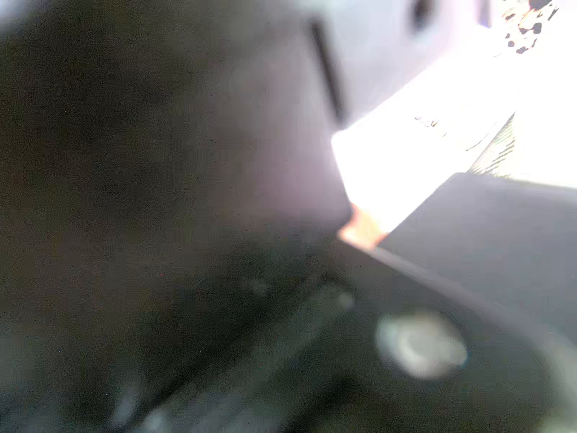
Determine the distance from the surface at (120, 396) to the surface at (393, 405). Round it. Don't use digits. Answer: Four centimetres
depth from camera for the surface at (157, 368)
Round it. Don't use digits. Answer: Three centimetres
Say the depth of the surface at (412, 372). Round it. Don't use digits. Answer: Three centimetres
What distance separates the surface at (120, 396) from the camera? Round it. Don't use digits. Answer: Three centimetres
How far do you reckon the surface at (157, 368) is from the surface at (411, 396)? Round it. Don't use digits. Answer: Three centimetres
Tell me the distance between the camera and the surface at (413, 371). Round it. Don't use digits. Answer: Three centimetres
